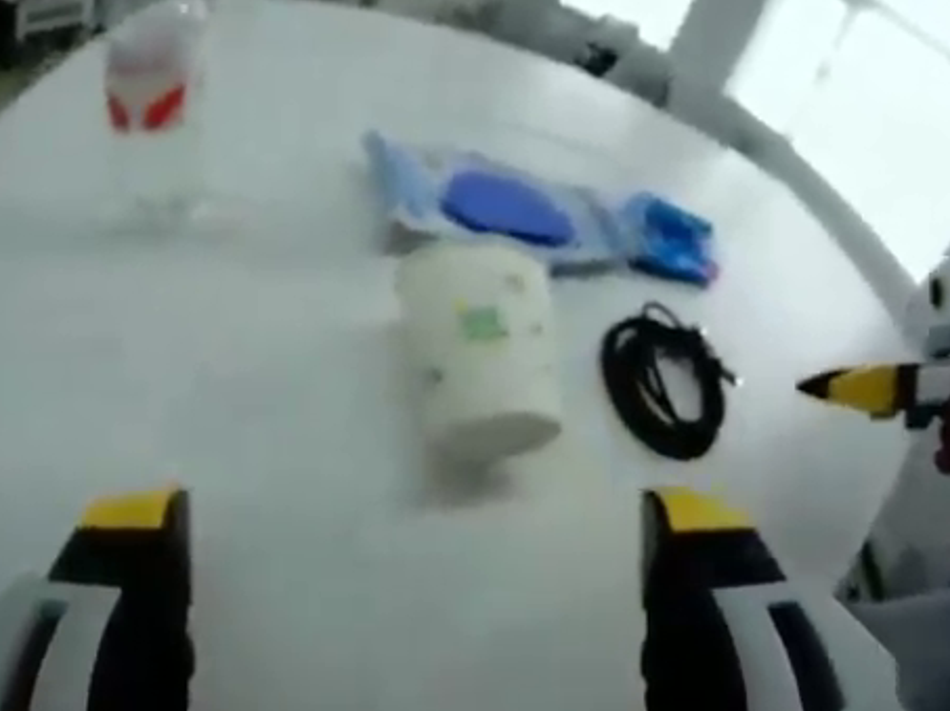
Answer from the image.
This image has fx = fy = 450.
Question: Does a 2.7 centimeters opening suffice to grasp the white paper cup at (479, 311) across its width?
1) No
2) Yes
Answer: 1)

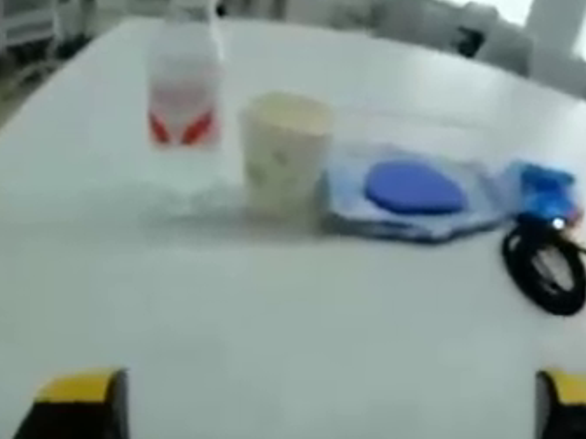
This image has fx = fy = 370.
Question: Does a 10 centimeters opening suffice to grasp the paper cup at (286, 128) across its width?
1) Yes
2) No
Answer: 1)

